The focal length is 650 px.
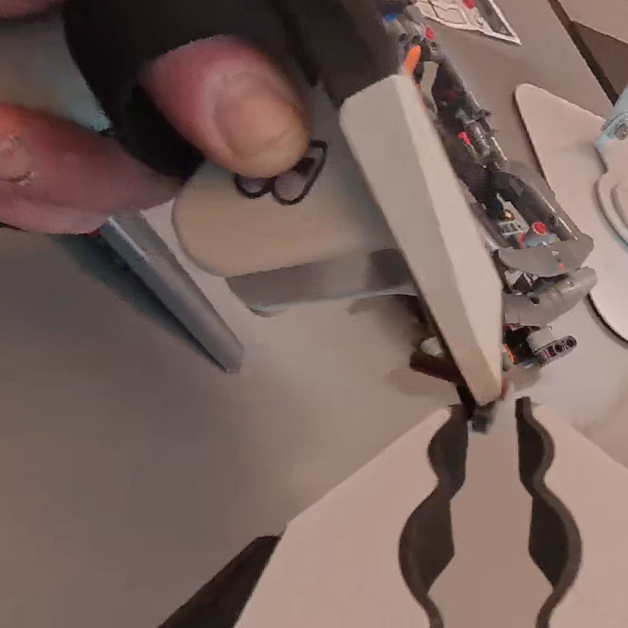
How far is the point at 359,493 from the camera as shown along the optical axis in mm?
100

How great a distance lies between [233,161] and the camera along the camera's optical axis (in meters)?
0.150

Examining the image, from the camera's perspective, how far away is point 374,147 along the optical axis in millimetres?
137

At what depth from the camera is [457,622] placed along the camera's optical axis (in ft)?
0.700

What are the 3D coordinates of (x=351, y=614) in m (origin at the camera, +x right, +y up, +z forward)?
(0.004, -0.037, 0.076)

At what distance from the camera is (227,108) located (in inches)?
5.70

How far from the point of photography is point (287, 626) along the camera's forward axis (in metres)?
0.076

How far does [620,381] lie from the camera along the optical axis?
33.7cm

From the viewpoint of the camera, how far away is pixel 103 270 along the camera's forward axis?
26.2 centimetres

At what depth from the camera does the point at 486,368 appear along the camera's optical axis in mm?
136

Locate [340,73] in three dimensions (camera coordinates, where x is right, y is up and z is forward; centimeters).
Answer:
(0.8, 4.3, 13.8)
